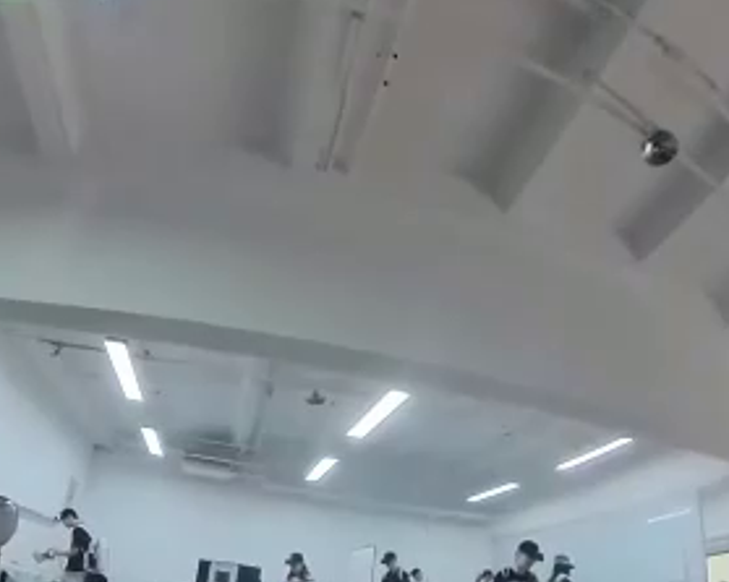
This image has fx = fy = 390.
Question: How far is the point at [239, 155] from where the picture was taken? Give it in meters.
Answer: That's 2.36 meters.

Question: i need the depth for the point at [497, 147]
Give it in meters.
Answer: Somewhere near 2.71 meters.

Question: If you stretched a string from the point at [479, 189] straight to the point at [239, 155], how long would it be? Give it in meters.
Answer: I'd say 1.60 meters.

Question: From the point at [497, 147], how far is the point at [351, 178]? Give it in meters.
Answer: Around 0.99 meters, point to point.

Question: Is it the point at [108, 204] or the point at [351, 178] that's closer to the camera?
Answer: I'd say the point at [108, 204].

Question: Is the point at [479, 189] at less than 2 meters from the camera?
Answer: No.

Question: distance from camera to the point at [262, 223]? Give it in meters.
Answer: Roughly 2.06 meters.

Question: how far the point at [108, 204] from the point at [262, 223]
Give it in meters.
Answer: Roughly 0.83 meters in a straight line.

